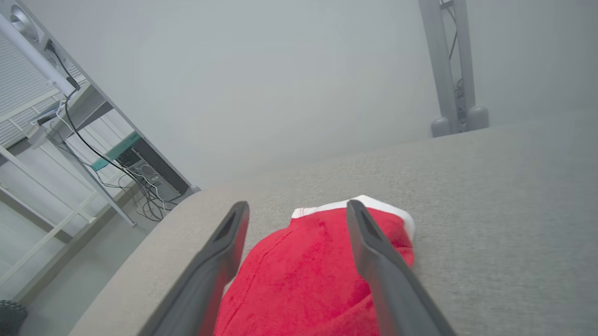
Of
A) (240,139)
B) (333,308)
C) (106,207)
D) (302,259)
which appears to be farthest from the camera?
(106,207)

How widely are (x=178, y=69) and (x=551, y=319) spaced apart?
843mm

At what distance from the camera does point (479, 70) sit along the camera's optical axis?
0.493m

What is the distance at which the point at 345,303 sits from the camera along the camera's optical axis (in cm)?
15.9

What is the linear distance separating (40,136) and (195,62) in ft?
3.166

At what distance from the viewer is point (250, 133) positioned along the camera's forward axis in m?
0.770

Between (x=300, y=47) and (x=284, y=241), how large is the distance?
499 mm

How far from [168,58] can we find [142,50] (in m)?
0.078

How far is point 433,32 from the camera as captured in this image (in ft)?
1.575

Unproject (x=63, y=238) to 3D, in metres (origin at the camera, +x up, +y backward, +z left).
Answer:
(-0.466, -1.493, 1.577)

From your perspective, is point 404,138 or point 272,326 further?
point 404,138

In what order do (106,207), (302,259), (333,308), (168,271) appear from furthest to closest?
1. (106,207)
2. (168,271)
3. (302,259)
4. (333,308)

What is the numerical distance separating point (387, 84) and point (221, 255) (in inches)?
22.54

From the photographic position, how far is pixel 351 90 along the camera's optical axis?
1.946ft

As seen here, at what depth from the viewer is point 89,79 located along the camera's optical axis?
0.750 m

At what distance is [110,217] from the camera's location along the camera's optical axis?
1664 mm

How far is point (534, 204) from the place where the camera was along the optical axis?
0.190 metres

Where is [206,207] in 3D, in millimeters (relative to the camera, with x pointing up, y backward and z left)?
(-84, -508, 198)

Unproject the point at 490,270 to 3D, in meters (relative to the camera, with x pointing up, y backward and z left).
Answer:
(-0.074, -0.166, -0.138)

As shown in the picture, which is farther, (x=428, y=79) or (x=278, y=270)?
(x=428, y=79)

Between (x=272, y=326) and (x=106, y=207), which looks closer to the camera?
(x=272, y=326)

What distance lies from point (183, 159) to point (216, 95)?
0.349 m

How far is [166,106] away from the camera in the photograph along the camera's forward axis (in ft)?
2.564
